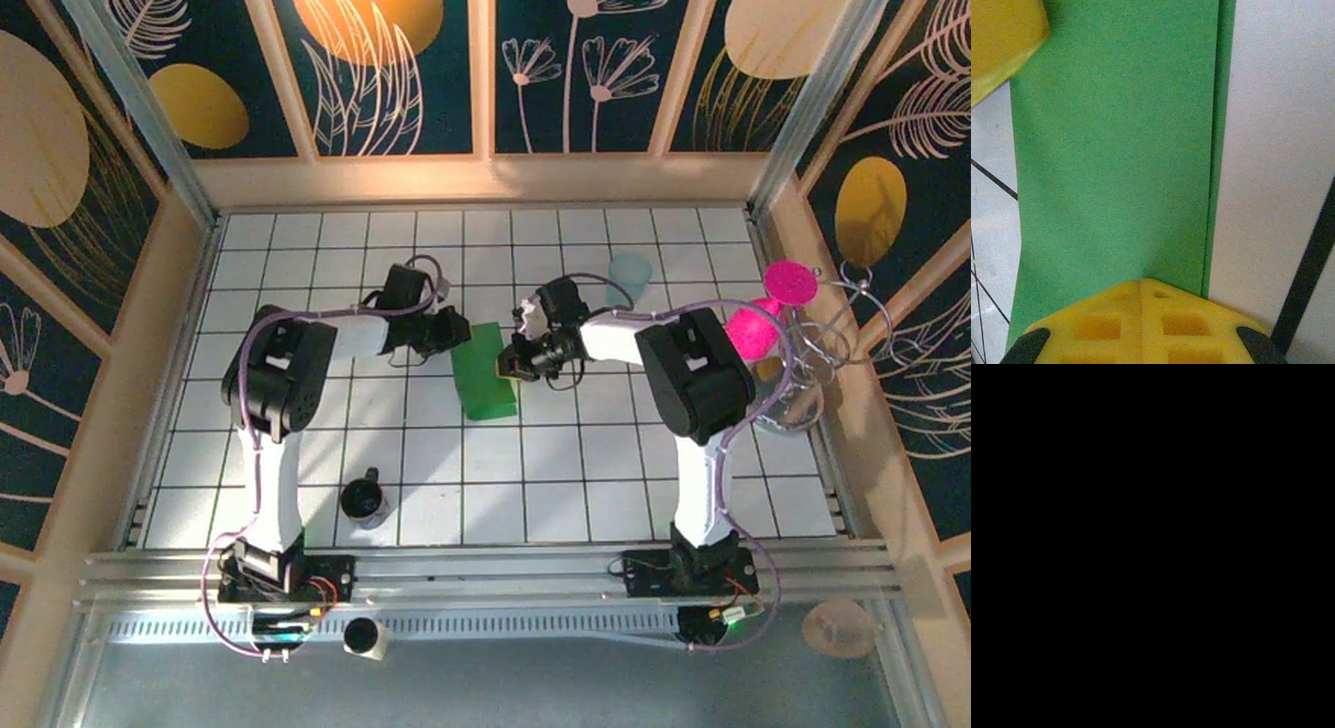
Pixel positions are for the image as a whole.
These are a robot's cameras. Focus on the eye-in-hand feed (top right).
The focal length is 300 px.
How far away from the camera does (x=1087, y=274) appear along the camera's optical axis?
111 mm

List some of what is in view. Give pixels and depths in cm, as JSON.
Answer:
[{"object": "paper", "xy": [1120, 152], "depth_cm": 8.6}]

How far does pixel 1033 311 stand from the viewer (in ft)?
0.469

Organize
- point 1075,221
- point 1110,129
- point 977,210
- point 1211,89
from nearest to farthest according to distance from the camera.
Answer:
point 1211,89
point 1110,129
point 1075,221
point 977,210

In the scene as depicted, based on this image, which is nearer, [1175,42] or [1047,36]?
[1175,42]

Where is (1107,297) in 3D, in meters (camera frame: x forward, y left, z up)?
(0.077, 0.012, -0.030)

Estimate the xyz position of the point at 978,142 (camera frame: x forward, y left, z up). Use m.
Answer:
(0.156, 0.095, 0.022)

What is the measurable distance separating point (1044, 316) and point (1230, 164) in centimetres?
12.5

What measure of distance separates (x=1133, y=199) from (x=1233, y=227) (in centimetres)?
3.0

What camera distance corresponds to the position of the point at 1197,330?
0.071m

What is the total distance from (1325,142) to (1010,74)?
0.344ft

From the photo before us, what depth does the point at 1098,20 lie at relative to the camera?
3.14 inches

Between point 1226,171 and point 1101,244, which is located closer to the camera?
point 1226,171

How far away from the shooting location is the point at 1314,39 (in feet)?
0.165

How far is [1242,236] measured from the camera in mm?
66

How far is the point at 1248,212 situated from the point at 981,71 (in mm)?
74

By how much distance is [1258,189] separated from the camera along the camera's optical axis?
0.203 feet

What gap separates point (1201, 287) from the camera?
0.077 meters
